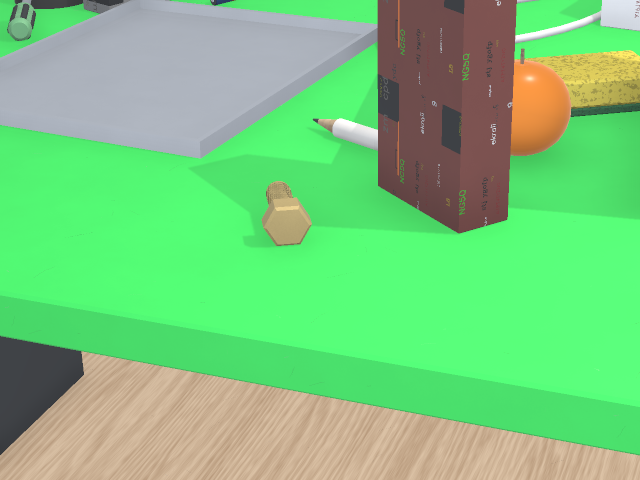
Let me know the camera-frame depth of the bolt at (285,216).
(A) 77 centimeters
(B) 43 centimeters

(A)

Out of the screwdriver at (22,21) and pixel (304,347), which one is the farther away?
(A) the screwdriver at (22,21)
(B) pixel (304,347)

(A)

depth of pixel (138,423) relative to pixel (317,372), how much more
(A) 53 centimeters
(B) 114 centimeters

(B)

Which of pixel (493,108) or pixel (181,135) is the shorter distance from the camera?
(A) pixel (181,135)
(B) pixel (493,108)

(B)

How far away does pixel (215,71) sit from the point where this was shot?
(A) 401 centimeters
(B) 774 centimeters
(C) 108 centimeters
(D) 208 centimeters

(C)

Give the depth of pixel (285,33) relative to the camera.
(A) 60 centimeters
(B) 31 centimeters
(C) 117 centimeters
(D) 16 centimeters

(C)

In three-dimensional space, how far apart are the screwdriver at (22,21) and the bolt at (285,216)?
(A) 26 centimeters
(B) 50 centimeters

(B)

